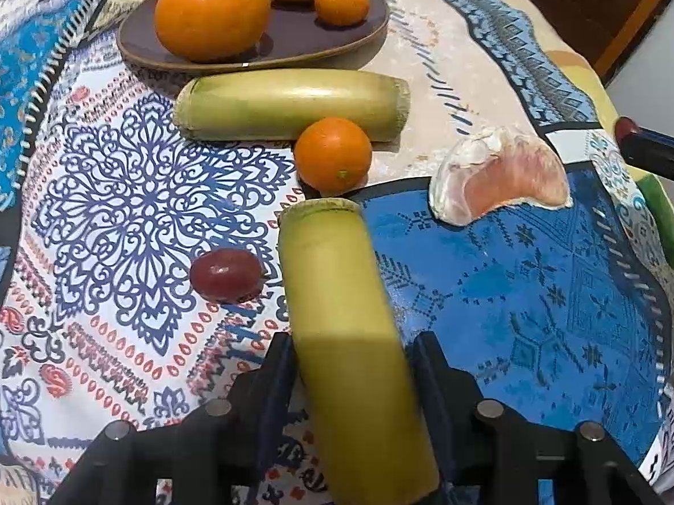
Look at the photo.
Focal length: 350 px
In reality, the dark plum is 2.1 cm wide.
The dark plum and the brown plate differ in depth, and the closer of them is the dark plum.
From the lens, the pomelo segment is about 17.3 cm away.
